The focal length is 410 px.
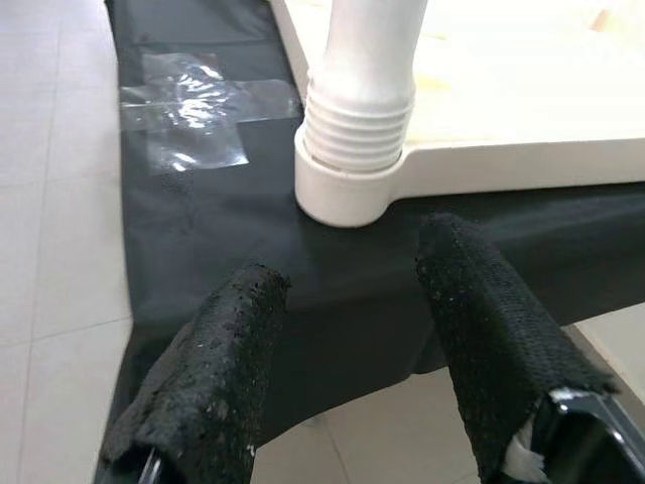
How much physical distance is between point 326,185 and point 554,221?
0.436ft

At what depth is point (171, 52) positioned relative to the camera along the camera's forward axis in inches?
11.69

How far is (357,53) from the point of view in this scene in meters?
0.149

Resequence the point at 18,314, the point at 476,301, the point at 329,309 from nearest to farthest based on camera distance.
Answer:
the point at 476,301
the point at 329,309
the point at 18,314

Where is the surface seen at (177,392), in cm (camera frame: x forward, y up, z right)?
(5.6, -2.1, -2.1)

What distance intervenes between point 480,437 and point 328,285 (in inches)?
4.83

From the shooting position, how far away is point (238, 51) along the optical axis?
12.11 inches

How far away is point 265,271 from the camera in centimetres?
9.0

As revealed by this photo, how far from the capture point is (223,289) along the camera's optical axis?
81 millimetres

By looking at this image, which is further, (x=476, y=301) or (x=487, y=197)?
(x=487, y=197)

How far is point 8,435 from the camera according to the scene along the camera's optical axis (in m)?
0.798

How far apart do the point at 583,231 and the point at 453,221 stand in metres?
0.182

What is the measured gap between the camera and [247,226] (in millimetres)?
196

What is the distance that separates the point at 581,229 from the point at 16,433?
40.18 inches

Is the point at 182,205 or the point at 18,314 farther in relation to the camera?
the point at 18,314

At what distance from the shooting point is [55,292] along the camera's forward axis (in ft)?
3.301

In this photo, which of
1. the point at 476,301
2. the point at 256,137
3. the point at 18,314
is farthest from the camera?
the point at 18,314

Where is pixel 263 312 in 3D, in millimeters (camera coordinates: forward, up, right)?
(79, -14, -12)

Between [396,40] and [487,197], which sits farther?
[487,197]

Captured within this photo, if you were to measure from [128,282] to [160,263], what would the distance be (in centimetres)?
1.5

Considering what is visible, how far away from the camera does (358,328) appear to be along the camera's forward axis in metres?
0.209

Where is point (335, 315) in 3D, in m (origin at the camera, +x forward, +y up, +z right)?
(0.194, -0.035, 0.003)

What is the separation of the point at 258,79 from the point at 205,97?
42 mm
